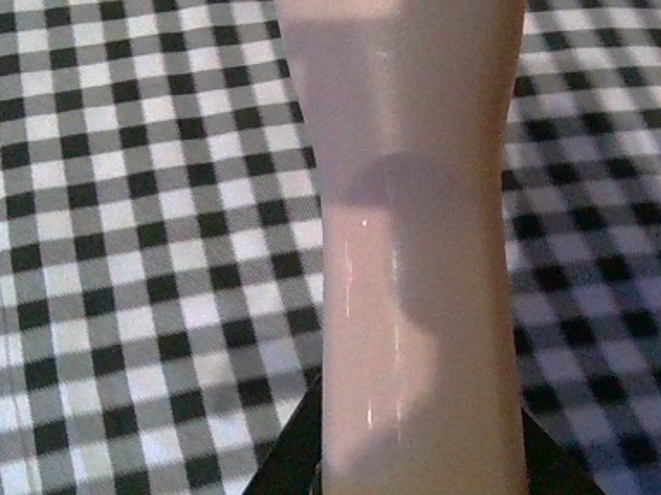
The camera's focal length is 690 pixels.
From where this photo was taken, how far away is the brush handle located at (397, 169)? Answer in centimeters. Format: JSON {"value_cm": 7.8}
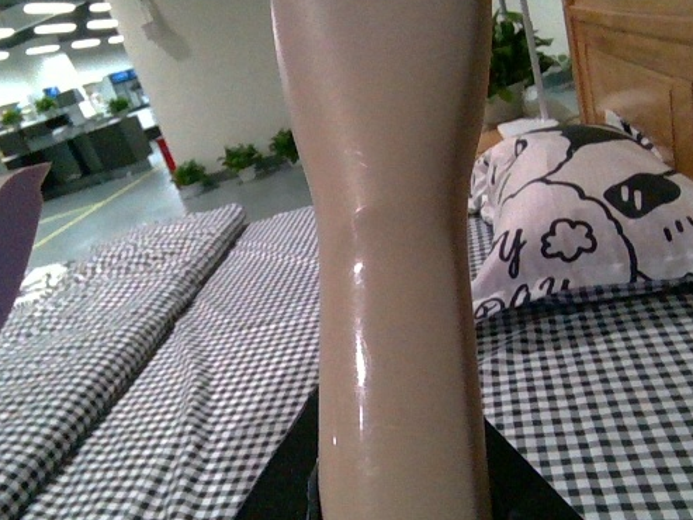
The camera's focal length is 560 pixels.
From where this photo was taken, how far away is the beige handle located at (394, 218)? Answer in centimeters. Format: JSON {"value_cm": 8.0}
